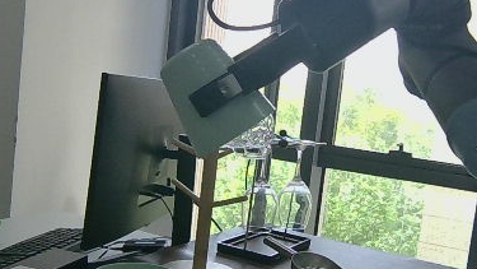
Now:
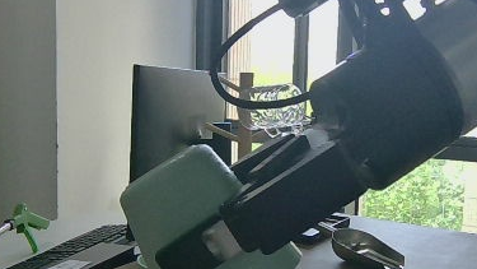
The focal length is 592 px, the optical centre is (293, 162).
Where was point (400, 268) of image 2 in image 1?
out of view
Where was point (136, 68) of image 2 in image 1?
[105, 75]
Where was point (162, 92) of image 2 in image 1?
[129, 101]
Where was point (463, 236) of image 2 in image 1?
[420, 264]
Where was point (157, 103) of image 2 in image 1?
[123, 113]
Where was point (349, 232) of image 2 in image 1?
[308, 256]
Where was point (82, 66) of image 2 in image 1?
[48, 61]
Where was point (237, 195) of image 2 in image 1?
moved
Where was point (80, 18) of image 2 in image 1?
[50, 12]
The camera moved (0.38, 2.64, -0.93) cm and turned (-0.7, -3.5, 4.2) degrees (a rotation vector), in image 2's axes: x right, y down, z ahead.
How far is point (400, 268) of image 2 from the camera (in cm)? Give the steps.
Match in image 1: out of view, so can't triangulate
Estimated depth ≈ 103.5 cm
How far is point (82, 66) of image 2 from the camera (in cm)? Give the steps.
Match in image 1: (48, 61)
Lens distortion: small
With the camera's turn undone = (48, 61) rotated by (0.7, 3.5, -4.2) degrees = (82, 73)
Disparity in y = 73 - 66 = 7 px, too small to triangulate
Estimated depth ≈ 228.2 cm
